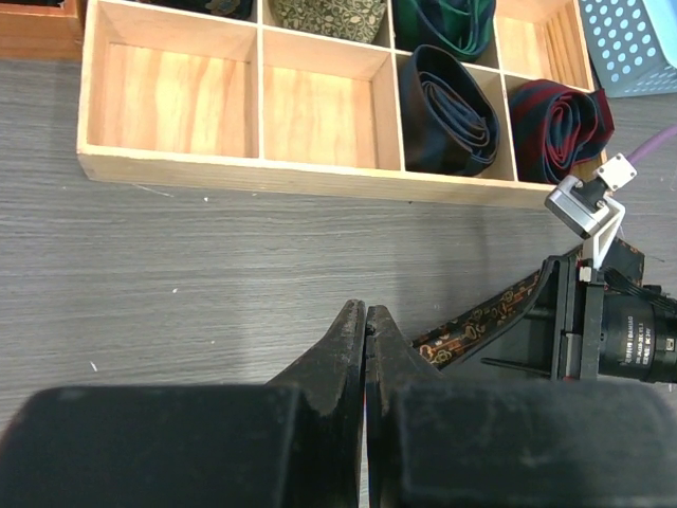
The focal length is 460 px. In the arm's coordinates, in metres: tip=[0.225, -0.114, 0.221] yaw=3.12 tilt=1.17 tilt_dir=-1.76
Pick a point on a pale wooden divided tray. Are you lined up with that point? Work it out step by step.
Pale wooden divided tray: pixel (230, 105)
Where the gripper would land if lowered straight down: (266, 351)
Offset right in the picture: about -0.042 m
Offset up in the picture: about 0.191 m
Picture right, in the arm's axes = (cos(yaw), sin(yaw)) = (cos(3.12), sin(3.12)) = (-1.000, 0.022)
Picture up, in the arm's axes = (-sin(yaw), cos(yaw)) = (-0.022, -1.000)
Move = offset right * picture right + offset up * picture up = -0.042 * (-1.000, 0.022) + 0.191 * (-0.022, -1.000) = (0.038, -0.192) m
Goal = tip + move = (0.225, -0.114) + (0.038, -0.192) = (0.263, -0.306) m
Distance to move = sqrt(0.038^2 + (-0.192)^2) = 0.196 m
Lined up (within 0.02 m)? 0.196 >= 0.02, so no
